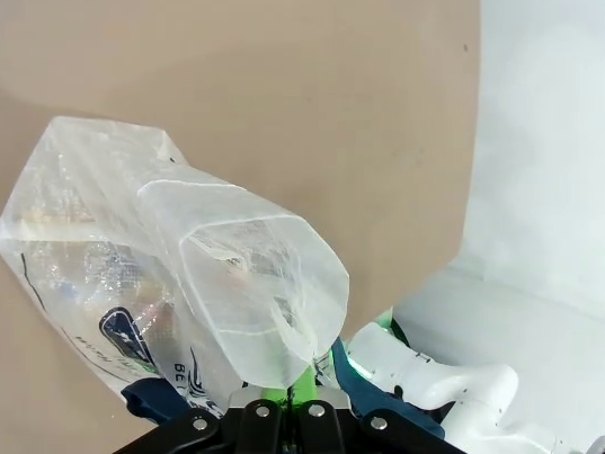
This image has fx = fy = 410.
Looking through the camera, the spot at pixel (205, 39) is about 341 mm away.
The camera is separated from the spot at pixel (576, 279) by 1093 mm.
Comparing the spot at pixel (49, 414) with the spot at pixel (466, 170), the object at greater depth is the spot at pixel (466, 170).
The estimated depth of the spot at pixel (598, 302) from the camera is 1060 mm.
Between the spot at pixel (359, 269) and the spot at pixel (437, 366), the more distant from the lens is the spot at pixel (437, 366).
